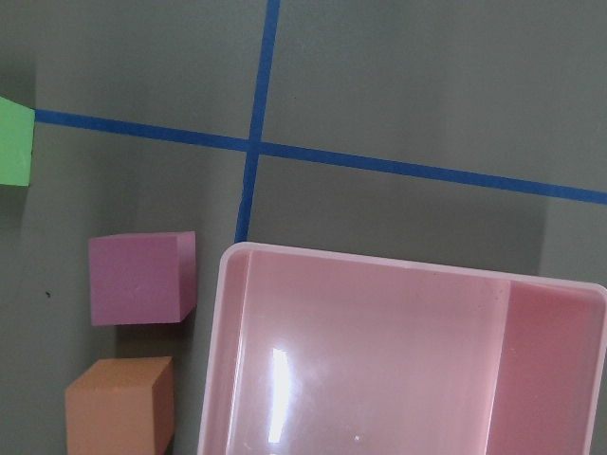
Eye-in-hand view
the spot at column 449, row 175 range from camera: 37.2 centimeters
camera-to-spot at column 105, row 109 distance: 35.3 centimeters
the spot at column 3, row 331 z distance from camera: 35.8 centimeters
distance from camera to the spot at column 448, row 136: 37.0 centimeters
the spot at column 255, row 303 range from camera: 36.7 centimeters
